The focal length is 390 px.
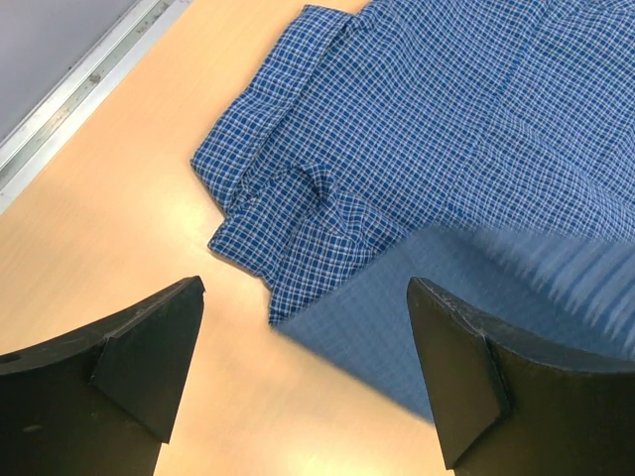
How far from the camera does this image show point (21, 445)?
0.06 m

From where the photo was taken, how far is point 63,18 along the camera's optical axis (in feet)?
0.88

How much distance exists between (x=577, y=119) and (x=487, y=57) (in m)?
0.10

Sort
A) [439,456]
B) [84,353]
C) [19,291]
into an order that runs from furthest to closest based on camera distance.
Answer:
1. [439,456]
2. [19,291]
3. [84,353]

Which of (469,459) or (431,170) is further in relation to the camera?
(431,170)

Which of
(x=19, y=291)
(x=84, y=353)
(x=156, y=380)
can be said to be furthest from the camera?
(x=19, y=291)

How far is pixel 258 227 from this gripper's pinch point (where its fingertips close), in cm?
12.7

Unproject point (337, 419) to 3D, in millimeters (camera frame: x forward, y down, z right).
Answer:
(279, 127, 13)

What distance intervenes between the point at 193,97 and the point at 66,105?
0.296 feet

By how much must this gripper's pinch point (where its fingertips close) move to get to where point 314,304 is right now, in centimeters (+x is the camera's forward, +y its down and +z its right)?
(12.3, 2.7, 0.1)

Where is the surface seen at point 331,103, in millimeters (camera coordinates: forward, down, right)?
(297, -107, 9)

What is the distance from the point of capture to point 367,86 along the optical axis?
1.009ft

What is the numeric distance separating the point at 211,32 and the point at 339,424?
1.012 feet

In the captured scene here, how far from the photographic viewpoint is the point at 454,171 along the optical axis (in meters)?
0.32

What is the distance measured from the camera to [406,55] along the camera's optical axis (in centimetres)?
31.9

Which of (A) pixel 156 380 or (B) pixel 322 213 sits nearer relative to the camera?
(A) pixel 156 380

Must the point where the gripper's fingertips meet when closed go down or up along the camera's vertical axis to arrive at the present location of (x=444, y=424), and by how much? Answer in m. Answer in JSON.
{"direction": "down", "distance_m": 0.037}

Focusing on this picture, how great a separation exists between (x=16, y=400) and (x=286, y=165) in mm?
241

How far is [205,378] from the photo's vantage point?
26.3 centimetres

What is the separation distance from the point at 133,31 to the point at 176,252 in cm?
17.6

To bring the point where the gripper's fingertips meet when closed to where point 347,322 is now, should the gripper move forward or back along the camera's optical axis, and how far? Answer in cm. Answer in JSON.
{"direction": "forward", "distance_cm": 12.7}

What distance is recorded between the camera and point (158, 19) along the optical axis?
298 millimetres

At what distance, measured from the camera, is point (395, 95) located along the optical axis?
0.32 meters

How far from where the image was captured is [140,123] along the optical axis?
10.81 inches

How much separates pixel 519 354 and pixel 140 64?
306 mm

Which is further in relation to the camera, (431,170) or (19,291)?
(431,170)

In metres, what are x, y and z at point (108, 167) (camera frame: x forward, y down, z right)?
(0.266, -0.053, -0.146)
